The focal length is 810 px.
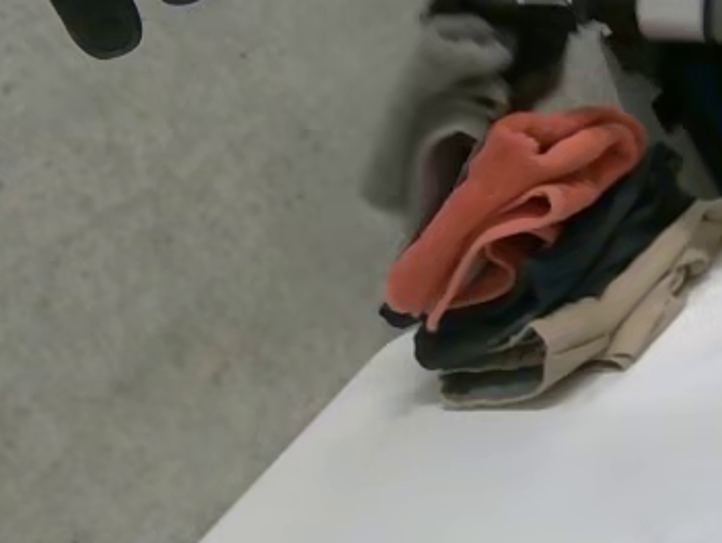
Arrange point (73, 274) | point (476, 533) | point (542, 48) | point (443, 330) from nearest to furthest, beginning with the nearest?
point (476, 533)
point (542, 48)
point (443, 330)
point (73, 274)

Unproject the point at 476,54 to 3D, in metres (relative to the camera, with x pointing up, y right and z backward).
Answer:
(0.156, 0.083, -0.568)

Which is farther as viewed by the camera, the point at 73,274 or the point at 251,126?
the point at 251,126

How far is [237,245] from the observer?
89.3cm

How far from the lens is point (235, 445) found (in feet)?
2.72

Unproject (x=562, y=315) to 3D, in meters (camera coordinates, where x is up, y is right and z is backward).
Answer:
(-0.032, 0.146, -0.576)

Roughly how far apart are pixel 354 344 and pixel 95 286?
1.051 ft

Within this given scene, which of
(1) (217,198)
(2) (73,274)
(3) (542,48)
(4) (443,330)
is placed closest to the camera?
(3) (542,48)

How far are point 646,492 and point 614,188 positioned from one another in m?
0.24

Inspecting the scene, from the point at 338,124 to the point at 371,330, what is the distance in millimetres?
272

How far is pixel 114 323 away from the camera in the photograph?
0.78 meters

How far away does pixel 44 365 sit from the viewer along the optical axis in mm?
722

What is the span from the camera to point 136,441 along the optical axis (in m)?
0.76

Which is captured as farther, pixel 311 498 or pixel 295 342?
pixel 295 342

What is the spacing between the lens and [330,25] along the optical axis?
108.7cm

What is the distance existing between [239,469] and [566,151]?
473 millimetres

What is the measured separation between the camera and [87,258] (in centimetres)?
77.3

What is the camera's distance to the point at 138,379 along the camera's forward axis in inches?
30.61

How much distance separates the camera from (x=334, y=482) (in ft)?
2.33

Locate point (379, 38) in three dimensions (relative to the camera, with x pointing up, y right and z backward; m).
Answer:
(0.337, 0.027, -1.151)

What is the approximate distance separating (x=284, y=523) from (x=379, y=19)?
2.459 feet

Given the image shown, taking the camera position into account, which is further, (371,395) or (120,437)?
(371,395)

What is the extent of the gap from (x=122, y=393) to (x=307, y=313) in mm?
243
